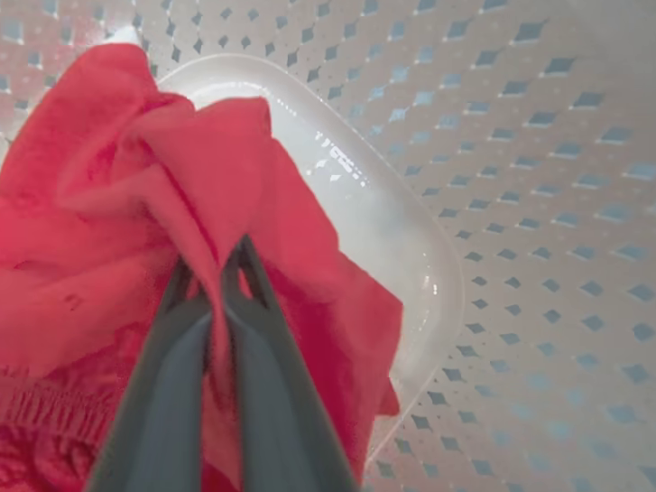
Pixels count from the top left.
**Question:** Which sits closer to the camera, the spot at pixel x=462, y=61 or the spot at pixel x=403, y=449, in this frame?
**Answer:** The spot at pixel x=462, y=61.

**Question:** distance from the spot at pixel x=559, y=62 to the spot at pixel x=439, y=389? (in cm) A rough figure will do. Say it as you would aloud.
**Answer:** Thirteen centimetres.

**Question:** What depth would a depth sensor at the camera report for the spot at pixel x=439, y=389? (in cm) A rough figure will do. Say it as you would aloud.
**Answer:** Twenty centimetres.

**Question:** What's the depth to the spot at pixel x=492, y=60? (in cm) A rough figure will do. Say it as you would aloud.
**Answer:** Thirteen centimetres.

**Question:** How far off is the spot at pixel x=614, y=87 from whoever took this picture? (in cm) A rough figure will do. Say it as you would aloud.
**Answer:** Twelve centimetres.

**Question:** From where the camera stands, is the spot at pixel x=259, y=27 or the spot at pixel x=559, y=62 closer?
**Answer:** The spot at pixel x=559, y=62.

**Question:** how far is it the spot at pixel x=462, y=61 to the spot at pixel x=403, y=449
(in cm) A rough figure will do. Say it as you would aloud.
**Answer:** Fifteen centimetres.

